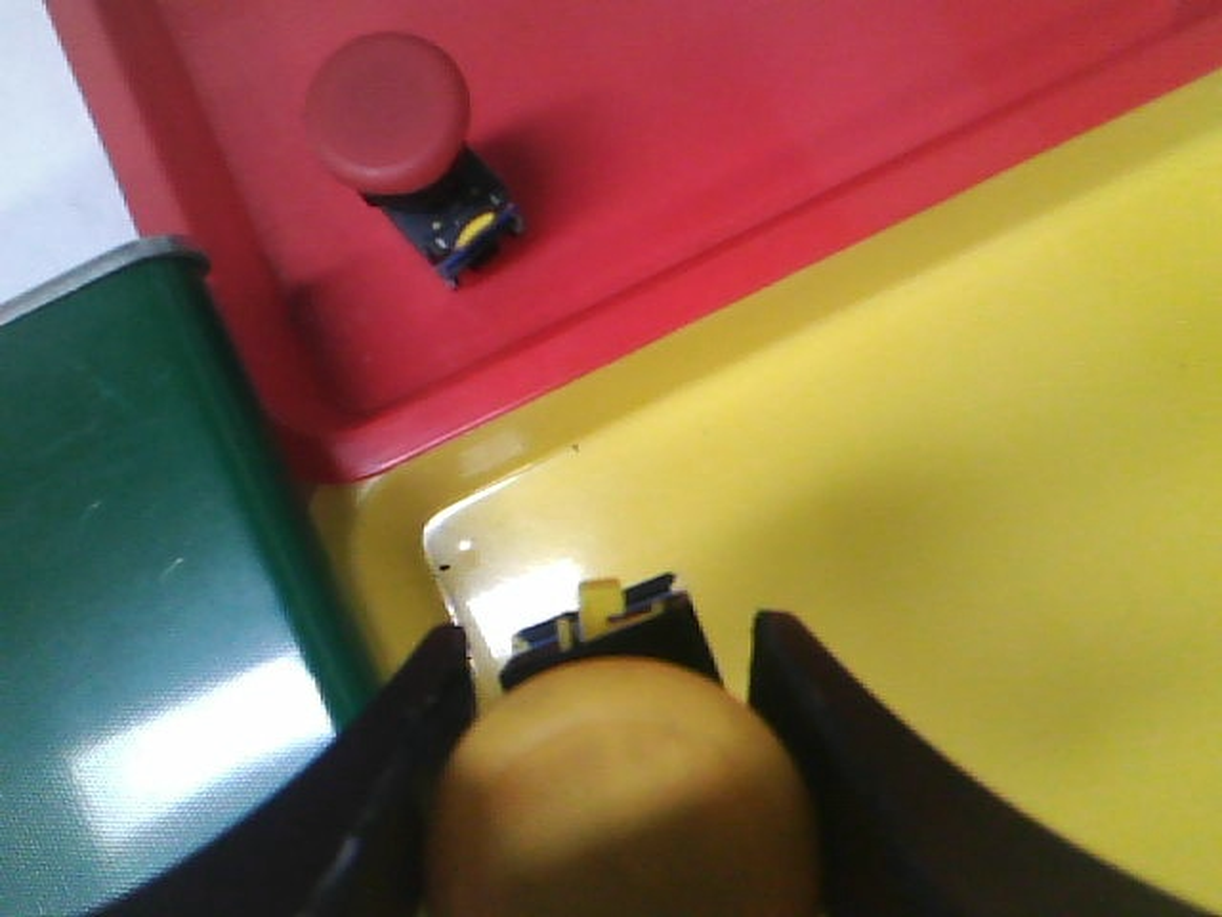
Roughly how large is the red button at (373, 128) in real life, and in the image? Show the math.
True size ≈ 3.7 cm
Opposite edges: (331, 171), (446, 56)
Apparent size = sqrt((446 - 331)^2 + (171 - 56)^2) = 163 px
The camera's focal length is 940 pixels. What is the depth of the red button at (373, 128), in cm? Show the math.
Depth = focal length * true size / apparent size = 940 * 3.7 / 163 = 21.3 cm
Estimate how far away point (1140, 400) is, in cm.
27.5
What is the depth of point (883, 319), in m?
0.280
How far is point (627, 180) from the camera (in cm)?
28.8
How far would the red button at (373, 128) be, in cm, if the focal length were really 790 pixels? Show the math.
Depth = focal length * true size / apparent size = 790 * 3.7 / 163 = 17.9 cm
